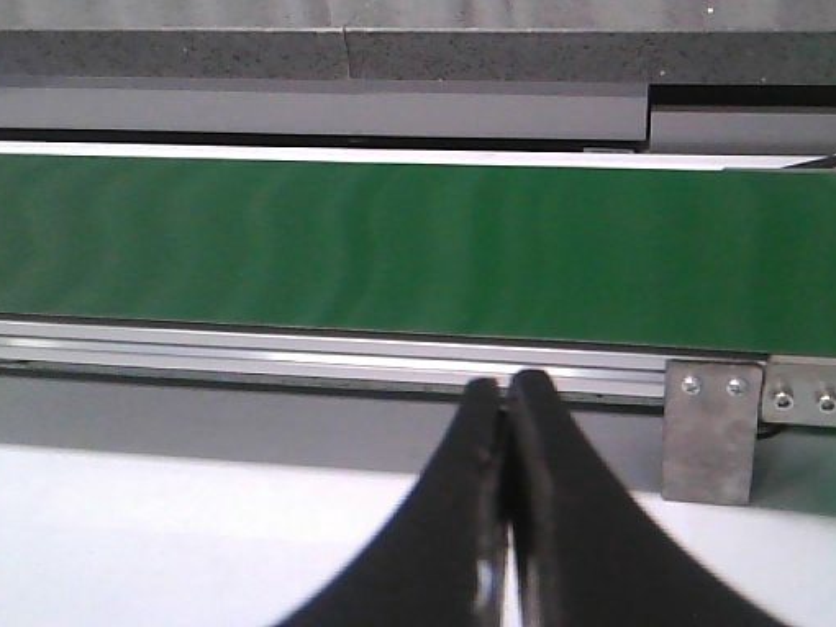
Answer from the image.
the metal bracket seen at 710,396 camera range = 29 centimetres
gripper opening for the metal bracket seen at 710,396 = 3 centimetres
